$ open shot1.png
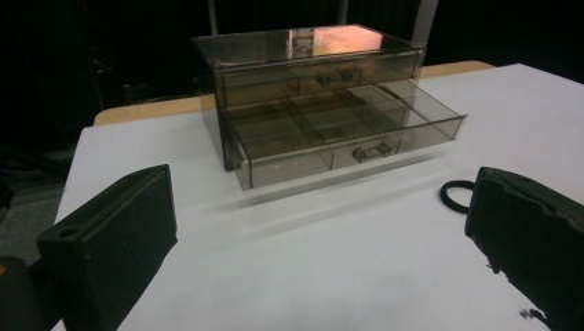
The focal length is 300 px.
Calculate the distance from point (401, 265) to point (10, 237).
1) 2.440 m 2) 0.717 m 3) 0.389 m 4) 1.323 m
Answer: 4
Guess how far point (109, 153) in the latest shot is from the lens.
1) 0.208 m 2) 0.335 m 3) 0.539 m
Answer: 2
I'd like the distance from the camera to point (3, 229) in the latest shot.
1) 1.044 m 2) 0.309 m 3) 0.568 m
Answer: 1
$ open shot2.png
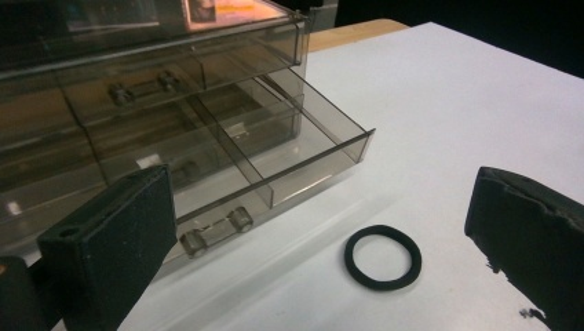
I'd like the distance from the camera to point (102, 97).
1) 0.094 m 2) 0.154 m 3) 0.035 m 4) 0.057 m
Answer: 2
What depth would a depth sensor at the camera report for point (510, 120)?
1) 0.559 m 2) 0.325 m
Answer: 2
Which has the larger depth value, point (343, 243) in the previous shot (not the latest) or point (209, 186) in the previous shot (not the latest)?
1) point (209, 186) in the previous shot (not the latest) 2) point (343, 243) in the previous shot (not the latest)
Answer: 1
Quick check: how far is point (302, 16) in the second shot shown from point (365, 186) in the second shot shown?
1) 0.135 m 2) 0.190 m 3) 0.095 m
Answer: 1
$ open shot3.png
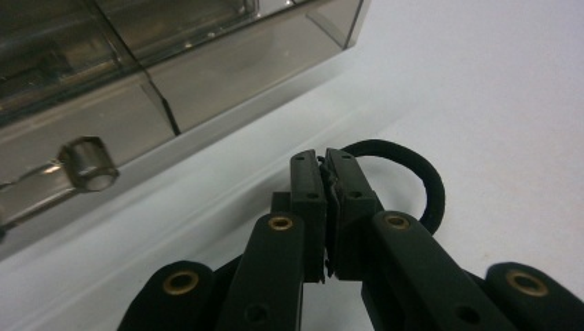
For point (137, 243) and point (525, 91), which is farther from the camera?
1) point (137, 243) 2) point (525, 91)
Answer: 2
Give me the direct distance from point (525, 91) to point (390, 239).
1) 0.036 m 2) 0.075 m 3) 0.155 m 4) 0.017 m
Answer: 3
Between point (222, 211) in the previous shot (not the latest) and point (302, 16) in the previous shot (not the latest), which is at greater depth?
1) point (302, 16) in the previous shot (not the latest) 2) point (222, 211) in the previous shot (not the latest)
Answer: 1
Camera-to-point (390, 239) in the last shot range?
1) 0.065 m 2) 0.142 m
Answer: 1
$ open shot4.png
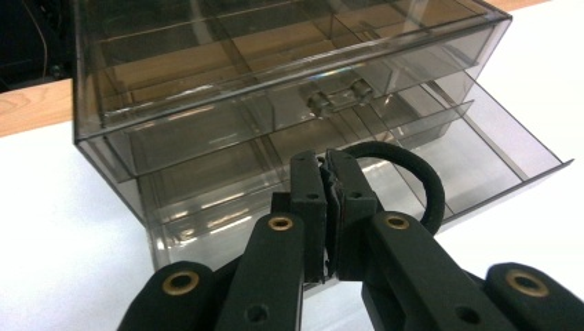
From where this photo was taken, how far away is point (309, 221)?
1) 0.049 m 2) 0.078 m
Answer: 2
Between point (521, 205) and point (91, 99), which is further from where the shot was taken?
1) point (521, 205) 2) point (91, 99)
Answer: 1
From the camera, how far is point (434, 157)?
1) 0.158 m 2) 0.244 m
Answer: 2
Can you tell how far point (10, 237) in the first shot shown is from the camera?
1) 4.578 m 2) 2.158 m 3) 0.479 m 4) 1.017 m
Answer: 4
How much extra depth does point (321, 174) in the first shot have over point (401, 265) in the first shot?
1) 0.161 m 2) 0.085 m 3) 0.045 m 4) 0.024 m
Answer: 2
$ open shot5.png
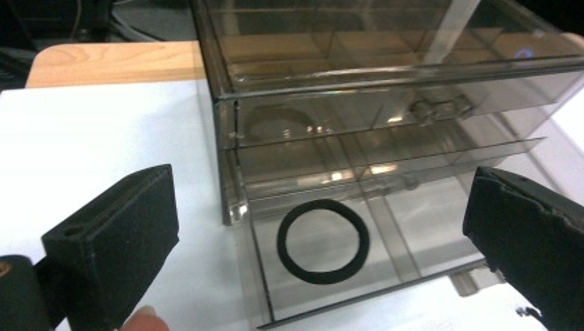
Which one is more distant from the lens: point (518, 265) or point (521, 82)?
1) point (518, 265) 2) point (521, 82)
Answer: 2
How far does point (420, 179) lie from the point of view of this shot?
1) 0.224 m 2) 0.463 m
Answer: 1
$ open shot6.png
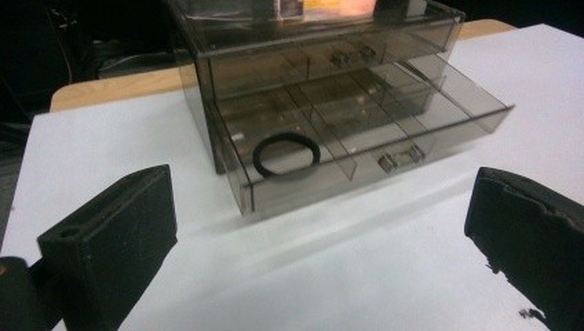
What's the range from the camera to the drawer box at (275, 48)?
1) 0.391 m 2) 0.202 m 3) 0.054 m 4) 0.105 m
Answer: 2
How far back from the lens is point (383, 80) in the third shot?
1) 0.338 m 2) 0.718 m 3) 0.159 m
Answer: 3
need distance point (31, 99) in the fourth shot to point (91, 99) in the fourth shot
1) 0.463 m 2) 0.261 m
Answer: 2
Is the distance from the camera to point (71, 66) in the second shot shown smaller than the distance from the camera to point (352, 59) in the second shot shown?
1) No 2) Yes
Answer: 2
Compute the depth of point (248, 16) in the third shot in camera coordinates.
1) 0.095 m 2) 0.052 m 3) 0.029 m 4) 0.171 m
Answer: 4
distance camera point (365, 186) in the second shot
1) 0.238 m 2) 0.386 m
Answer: 1
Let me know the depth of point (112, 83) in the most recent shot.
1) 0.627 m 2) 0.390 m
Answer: 2
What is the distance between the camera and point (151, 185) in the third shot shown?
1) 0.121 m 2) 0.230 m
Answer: 1
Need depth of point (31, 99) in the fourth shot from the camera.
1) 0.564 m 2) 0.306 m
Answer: 2
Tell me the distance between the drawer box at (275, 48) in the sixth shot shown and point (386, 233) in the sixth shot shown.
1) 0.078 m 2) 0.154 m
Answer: 2
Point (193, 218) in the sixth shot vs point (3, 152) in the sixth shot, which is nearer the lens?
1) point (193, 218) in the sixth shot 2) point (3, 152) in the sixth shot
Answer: 1
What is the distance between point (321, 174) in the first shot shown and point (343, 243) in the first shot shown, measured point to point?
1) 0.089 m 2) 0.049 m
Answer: 1
